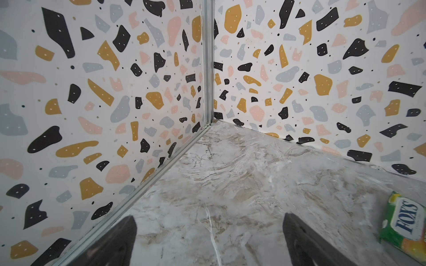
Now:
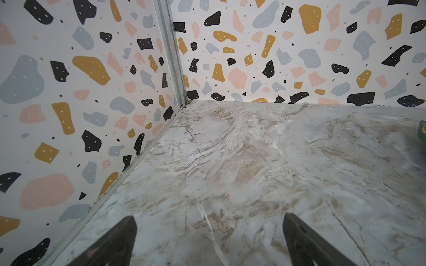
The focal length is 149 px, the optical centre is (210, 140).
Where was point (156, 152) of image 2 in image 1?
[183, 162]
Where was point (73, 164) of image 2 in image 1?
[133, 159]
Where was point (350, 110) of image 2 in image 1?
[344, 164]
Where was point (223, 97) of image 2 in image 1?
[242, 123]
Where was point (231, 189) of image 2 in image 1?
[229, 204]
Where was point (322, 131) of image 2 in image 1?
[311, 177]
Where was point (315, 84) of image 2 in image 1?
[321, 133]
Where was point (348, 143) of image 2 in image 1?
[327, 193]
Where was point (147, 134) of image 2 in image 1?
[178, 143]
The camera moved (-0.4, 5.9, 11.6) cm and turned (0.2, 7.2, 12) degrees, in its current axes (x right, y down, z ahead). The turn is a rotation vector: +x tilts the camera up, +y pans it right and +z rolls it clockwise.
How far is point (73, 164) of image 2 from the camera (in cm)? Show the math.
In image 1: (133, 159)
Lens distortion: small
Without the rotation = (133, 159) rotated by (-0.2, -7.2, -12) degrees = (114, 180)
Shift in x = 114 - 73 = 41 px
Pixels from centre = 114 - 210 = -96 px
Depth = (focal length · move right - pixels from centre · move ahead) / shift = (149 · (-0.4) - (-96) · 11.6) / 41 = (-59.6 - (-1113.6)) / 41 = 1054 / 41 = 25.7 cm
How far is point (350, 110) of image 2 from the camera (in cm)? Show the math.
In image 1: (344, 164)
Lens distortion: small
Without the rotation = (344, 164) rotated by (-0.2, -7.2, -12) degrees = (315, 138)
Shift in x = 315 - 350 = -35 px
Pixels from centre = 315 - 210 = 105 px
Depth = (focal length · move right - pixels from centre · move ahead) / shift = (149 · (-0.4) - 105 · 11.6) / (-35) = (-59.6 - 1218) / (-35) = -1277.6 / (-35) = 36.5 cm
